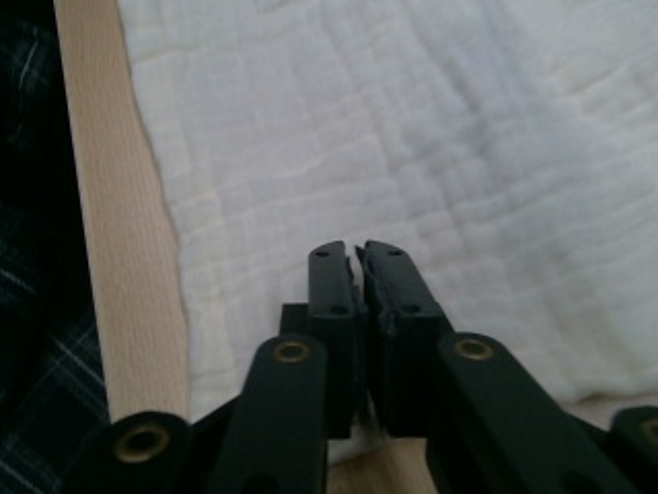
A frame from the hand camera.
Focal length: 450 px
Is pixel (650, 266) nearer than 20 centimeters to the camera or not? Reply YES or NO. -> YES
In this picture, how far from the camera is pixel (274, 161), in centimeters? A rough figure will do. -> 12 centimeters
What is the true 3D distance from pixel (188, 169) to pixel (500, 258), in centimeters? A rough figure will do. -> 9 centimeters
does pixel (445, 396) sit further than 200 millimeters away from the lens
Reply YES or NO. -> NO
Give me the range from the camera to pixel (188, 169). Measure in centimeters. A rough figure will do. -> 13 centimeters
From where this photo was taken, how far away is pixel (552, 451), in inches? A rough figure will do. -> 2 inches
